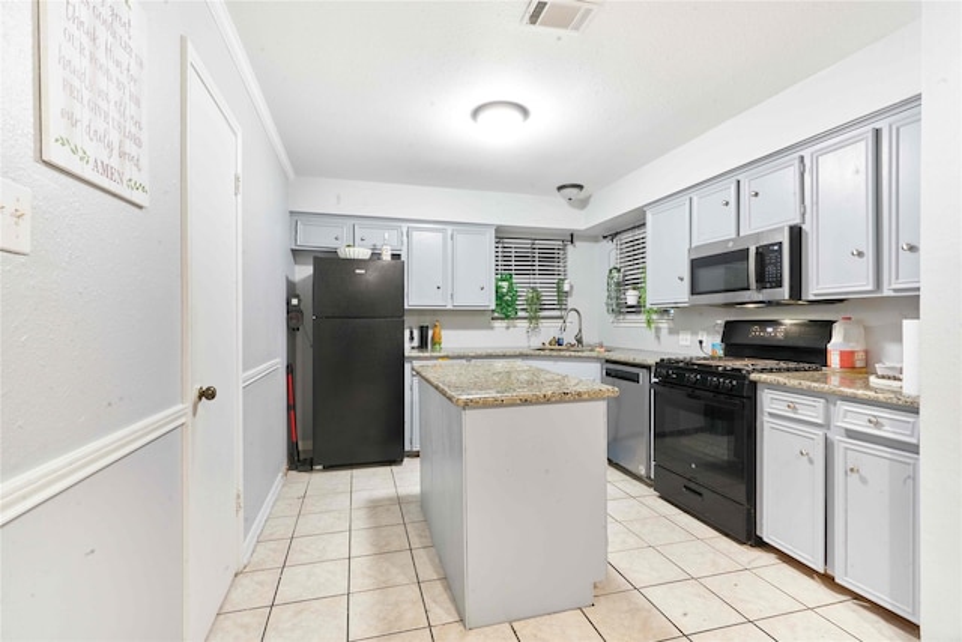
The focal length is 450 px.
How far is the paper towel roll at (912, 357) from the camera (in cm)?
177.4
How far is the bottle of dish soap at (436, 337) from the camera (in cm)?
453.9
